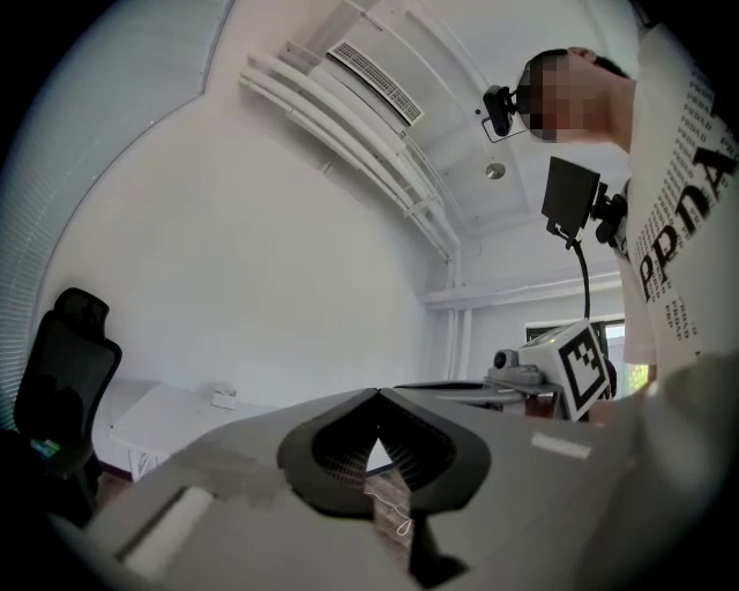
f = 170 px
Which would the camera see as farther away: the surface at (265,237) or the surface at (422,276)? surface at (422,276)
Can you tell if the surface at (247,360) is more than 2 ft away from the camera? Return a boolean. true
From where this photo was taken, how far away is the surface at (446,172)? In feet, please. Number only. 5.7
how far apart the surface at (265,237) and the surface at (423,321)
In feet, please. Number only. 6.2
